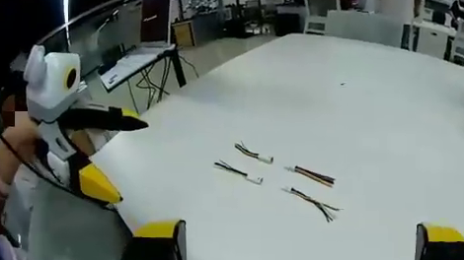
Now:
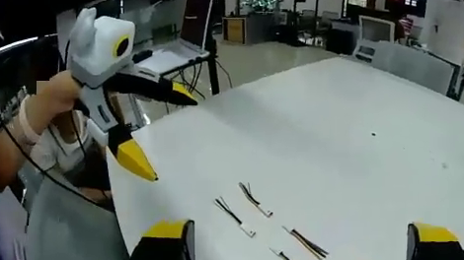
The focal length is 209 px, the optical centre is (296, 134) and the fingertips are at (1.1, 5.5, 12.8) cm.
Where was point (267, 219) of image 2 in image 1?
[269, 165]
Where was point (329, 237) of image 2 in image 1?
[332, 166]
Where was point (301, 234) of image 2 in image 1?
[305, 169]
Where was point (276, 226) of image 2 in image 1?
[280, 168]
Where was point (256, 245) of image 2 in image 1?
[266, 189]
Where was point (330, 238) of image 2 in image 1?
[333, 167]
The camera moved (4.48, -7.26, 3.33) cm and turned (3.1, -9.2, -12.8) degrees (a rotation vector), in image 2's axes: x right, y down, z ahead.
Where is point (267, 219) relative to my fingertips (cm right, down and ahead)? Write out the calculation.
In image 1: (269, 165)
Lens distortion: too large to triangulate
Estimated depth ≈ 31.8 cm
Right of the camera ≈ -4.8 cm
Down from the camera ≈ 13.9 cm
Offset = (right, down, depth) - fingertips = (-4.8, 13.9, 31.8) - (1.1, 5.5, 12.8) = (-5.9, 8.4, 19.0) cm
Between the fingers? no
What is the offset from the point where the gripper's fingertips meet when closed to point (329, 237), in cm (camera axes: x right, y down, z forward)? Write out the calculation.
In image 1: (332, 166)
Lens distortion: too large to triangulate
Estimated depth ≈ 29.4 cm
Right of the camera ≈ 5.1 cm
Down from the camera ≈ 16.2 cm
Offset = (right, down, depth) - fingertips = (5.1, 16.2, 29.4) - (1.1, 5.5, 12.8) = (4.0, 10.7, 16.6) cm
Between the fingers? no
